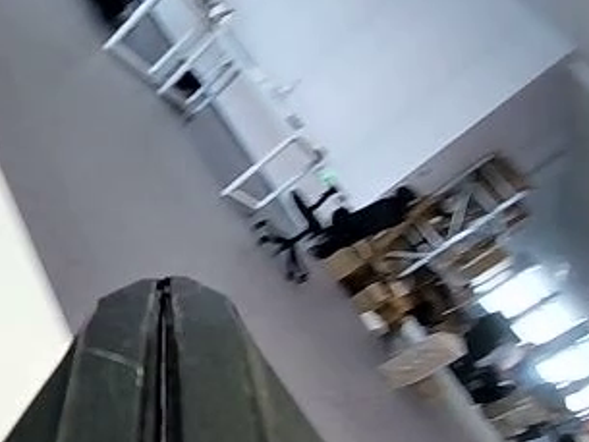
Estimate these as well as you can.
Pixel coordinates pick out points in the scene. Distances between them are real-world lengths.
**Point (24, 425) and point (116, 394): distance?**
11 mm.

**how far away is point (24, 425) from the camera in this shot**
61 mm.

**34 mm: is point (99, 315) farther than that from the camera?**
Yes.

**how far is it point (99, 315) to point (112, 352)**
8 mm.

